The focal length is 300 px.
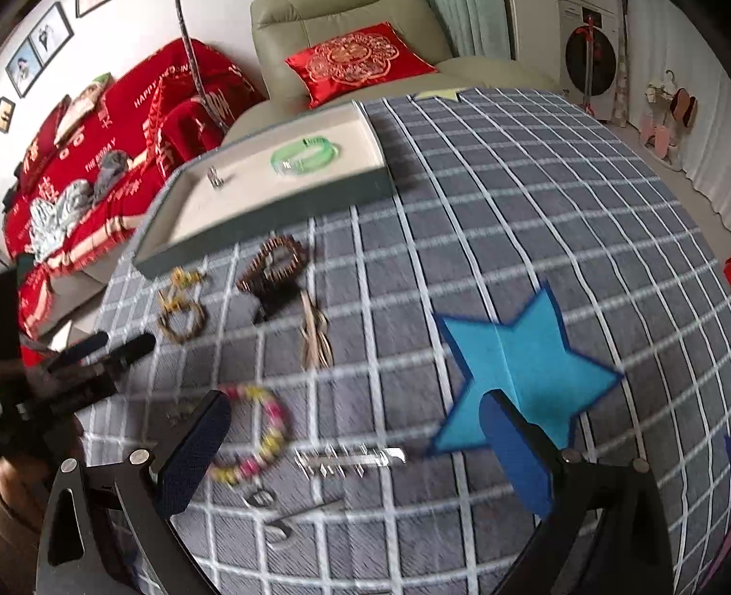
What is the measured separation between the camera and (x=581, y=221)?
197 millimetres

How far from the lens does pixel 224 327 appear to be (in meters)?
0.215

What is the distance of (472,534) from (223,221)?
0.971 ft

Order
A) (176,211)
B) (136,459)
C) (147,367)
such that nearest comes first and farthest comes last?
(136,459)
(147,367)
(176,211)

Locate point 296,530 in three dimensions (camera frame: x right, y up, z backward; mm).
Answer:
(-37, -131, -124)

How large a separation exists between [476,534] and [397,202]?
0.250 metres

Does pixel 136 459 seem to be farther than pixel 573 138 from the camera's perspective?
No

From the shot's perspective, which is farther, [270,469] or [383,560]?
[270,469]

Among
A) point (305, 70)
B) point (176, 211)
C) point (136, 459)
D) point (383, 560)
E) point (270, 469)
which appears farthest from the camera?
point (305, 70)

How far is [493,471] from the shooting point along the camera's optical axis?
4.90 inches

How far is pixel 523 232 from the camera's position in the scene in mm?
203

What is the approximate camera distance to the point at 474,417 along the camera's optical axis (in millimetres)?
144

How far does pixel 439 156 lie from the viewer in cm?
28.0

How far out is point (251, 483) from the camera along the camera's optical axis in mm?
144

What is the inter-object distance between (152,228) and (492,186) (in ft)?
1.282

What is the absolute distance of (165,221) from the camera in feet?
1.056

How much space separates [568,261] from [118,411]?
410 millimetres

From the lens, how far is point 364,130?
1.114 ft

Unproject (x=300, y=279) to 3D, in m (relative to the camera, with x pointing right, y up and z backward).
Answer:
(-0.050, 0.014, -0.224)

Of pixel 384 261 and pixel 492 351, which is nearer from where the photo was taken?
pixel 492 351

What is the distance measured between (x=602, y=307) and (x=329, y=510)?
215 millimetres

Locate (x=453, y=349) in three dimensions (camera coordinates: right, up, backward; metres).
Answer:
(0.053, -0.030, -0.168)

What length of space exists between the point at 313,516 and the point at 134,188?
4.085 ft
